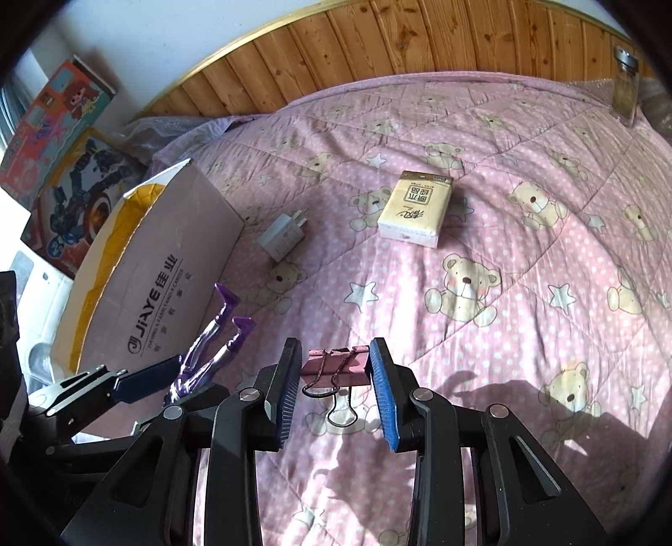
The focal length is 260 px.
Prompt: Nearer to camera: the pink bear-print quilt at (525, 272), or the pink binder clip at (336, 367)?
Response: The pink binder clip.

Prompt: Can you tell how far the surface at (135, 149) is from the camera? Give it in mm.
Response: About 592 mm.

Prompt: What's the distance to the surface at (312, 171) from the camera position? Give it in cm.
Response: About 33.4 cm.

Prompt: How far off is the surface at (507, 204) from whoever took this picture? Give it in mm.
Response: About 205 mm.

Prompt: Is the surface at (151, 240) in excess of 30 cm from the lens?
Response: Nope.

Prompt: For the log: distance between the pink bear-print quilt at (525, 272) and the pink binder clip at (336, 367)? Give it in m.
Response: About 0.173 m.

